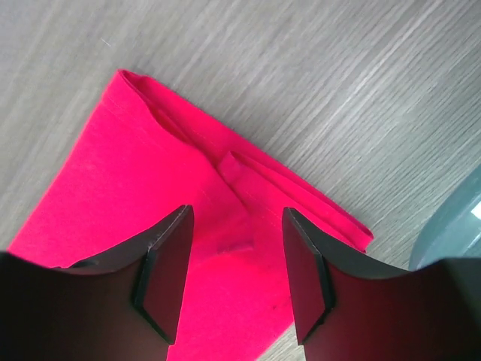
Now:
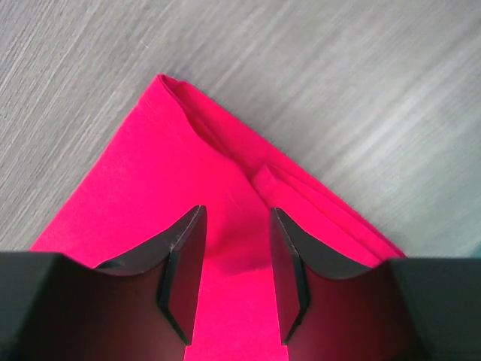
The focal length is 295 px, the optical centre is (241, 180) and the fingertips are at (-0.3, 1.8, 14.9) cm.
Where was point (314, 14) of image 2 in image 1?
[267, 4]
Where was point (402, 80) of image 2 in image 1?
[353, 62]
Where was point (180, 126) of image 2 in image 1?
[144, 119]
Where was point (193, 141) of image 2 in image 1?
[158, 133]
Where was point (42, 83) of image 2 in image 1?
[5, 86]
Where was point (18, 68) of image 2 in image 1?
out of view
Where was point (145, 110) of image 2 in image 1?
[109, 106]
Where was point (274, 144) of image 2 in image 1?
[237, 131]
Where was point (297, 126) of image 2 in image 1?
[257, 112]
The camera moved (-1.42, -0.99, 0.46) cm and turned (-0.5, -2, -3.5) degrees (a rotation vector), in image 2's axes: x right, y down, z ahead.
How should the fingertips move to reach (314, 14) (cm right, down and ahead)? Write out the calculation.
Same point in image 1: (267, 4)
Lens distortion: small
With the camera's turn undone = (267, 4) rotated by (0.5, 2, 3.5) degrees = (288, 2)
Parallax in x = 288 − 314 = -26 px
Pixels from centre = 288 − 241 = 47 px
Depth = (focal length × move right − pixels from centre × move ahead) / parallax = (295 × (-1.42) − 47 × 0.46) / (-26) = (-418.9 − 21.62) / (-26) = -440.52 / (-26) = 16.9 cm
Right of the camera = (x − centre x) × depth / focal length = (314 − 241) × 16.9 / 295 = 4.2 cm
Down from the camera = (y − centre y) × depth / focal length = (14 − 180) × 16.9 / 295 = -9.5 cm
Offset = (right, down, depth) − fingertips = (4.2, -9.5, 16.9) − (-0.3, 1.8, 14.9) = (4.5, -11.3, 2.0) cm
Between the fingers? no
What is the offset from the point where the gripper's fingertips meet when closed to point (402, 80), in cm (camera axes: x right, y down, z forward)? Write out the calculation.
Same point in image 1: (353, 62)
Lens distortion: small
With the camera's turn undone = (353, 62) rotated by (0.5, 2, 3.5) degrees = (373, 65)
Parallax in x = 373 − 402 = -29 px
Pixels from centre = 373 − 241 = 132 px
Depth = (focal length × move right − pixels from centre × move ahead) / parallax = (295 × (-1.42) − 132 × 0.46) / (-29) = (-418.9 − 60.72) / (-29) = -479.62 / (-29) = 16.5 cm
Right of the camera ≈ 9.1 cm
Down from the camera ≈ -5.7 cm
Offset = (right, down, depth) − fingertips = (9.1, -5.7, 16.5) − (-0.3, 1.8, 14.9) = (9.4, -7.5, 1.6) cm
Between the fingers? no
